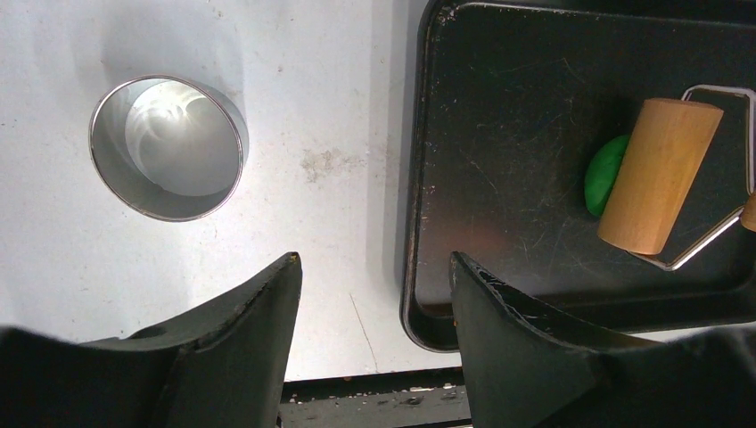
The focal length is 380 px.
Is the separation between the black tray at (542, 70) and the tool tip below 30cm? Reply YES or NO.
YES.
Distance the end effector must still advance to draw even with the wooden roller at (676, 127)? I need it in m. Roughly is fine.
0.10m forward.
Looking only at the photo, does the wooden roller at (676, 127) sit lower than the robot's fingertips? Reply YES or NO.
NO.
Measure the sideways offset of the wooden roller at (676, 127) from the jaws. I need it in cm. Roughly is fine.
From here, 17cm to the right.
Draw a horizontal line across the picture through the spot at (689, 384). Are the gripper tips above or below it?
The gripper tips appear above the spot at (689, 384) in the picture.
